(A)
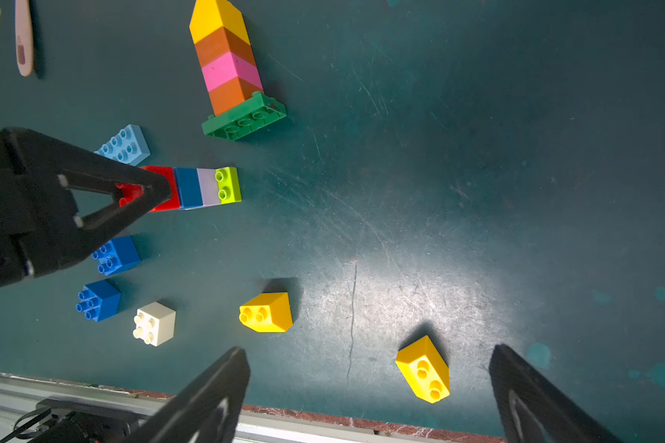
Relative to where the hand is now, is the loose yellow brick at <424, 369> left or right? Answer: Right
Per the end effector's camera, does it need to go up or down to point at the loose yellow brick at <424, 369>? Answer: Down
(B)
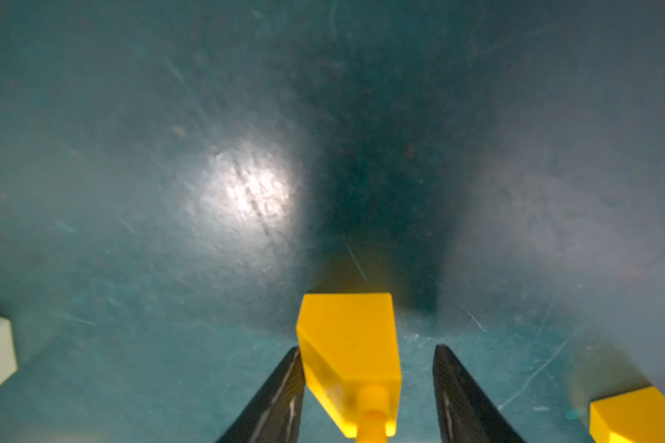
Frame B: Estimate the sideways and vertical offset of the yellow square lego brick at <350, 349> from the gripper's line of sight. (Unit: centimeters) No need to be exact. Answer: 0 cm left, 2 cm up
